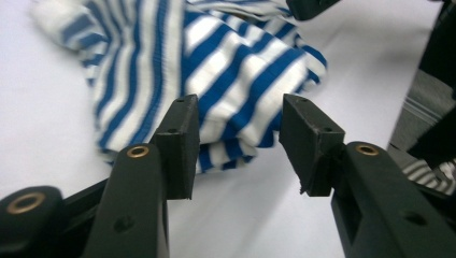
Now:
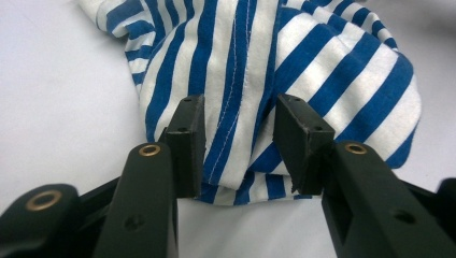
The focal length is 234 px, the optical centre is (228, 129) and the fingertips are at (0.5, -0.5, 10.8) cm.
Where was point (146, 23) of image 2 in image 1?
[97, 35]
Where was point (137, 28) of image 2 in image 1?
[89, 40]
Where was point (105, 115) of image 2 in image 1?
[64, 115]
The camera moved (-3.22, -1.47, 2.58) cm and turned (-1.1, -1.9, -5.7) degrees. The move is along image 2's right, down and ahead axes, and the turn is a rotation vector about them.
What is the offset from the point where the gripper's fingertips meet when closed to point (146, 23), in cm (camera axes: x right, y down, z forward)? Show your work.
Same point in image 1: (97, 35)
Lens distortion: small
With the camera's turn undone = (97, 35) rotated by (1.1, 1.9, 5.7) degrees = (116, 19)
Disparity in x = 116 - 146 = -30 px
Pixels from centre = 116 - 228 = -112 px
Depth = (focal length × move right - pixels from centre × move ahead) / disparity = (234 × (-3.22) - (-112) × 2.58) / (-30) = (-753.48 - (-288.96)) / (-30) = -464.52 / (-30) = 15.5 cm
Right of the camera = (x - centre x) × depth / focal length = (146 - 228) × 15.5 / 234 = -5.4 cm
Down from the camera = (y - centre y) × depth / focal length = (23 - 129) × 15.5 / 234 = -7.0 cm
Offset = (right, down, depth) - fingertips = (-5.4, -7.0, 15.5) - (0.5, -0.5, 10.8) = (-5.9, -6.5, 4.7) cm
Between the fingers? no
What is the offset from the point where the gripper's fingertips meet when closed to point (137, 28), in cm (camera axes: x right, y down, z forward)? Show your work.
Same point in image 1: (89, 40)
Lens distortion: small
With the camera's turn undone = (89, 40) rotated by (1.1, 1.9, 5.7) degrees = (108, 24)
Disparity in x = 108 - 137 = -29 px
Pixels from centre = 108 - 228 = -120 px
Depth = (focal length × move right - pixels from centre × move ahead) / disparity = (234 × (-3.22) - (-120) × 2.58) / (-29) = (-753.48 - (-309.6)) / (-29) = -443.88 / (-29) = 15.3 cm
Right of the camera = (x - centre x) × depth / focal length = (137 - 228) × 15.3 / 234 = -6.0 cm
Down from the camera = (y - centre y) × depth / focal length = (28 - 129) × 15.3 / 234 = -6.6 cm
Offset = (right, down, depth) - fingertips = (-6.0, -6.6, 15.3) - (0.5, -0.5, 10.8) = (-6.5, -6.1, 4.5) cm
Between the fingers? no
